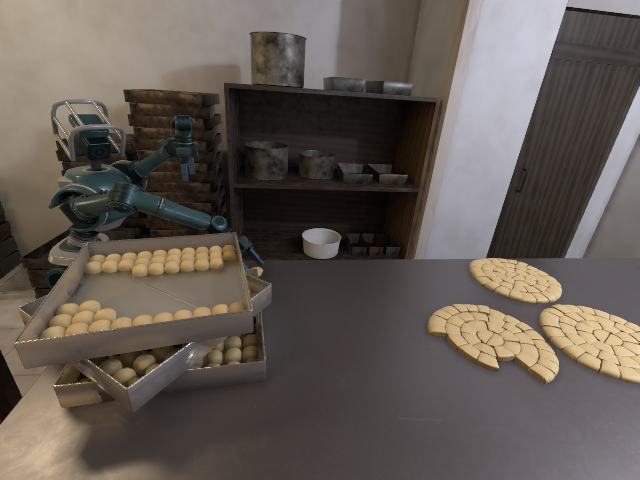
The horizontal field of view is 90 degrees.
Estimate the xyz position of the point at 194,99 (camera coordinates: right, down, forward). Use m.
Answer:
(-0.717, -0.803, 1.836)

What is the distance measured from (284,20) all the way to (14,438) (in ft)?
8.571

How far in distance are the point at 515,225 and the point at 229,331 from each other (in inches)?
92.46

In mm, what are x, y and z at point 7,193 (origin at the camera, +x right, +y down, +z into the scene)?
(-2488, -370, 2559)

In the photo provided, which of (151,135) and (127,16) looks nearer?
(151,135)

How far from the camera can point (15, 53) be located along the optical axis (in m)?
2.191

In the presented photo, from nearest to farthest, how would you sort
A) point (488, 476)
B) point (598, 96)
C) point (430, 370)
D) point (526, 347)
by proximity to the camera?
point (488, 476) → point (430, 370) → point (526, 347) → point (598, 96)

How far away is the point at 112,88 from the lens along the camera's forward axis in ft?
7.712

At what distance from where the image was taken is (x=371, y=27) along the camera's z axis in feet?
7.880

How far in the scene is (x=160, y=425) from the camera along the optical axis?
0.661 meters

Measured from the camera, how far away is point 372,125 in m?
2.414

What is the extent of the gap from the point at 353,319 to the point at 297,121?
174.7cm

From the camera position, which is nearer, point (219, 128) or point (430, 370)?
point (430, 370)

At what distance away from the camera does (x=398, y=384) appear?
0.793 meters

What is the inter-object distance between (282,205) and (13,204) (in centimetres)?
217.7

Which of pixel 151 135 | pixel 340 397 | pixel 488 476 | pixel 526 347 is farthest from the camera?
pixel 151 135

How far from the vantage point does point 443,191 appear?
2.152 metres

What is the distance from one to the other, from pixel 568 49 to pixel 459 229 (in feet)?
3.963

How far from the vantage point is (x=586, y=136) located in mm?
2140

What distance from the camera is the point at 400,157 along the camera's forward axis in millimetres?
2429

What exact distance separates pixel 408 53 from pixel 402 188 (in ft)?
3.937

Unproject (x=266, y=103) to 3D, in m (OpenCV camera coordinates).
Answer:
(-0.375, -0.958, 2.255)

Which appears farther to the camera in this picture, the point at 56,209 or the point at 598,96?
the point at 56,209
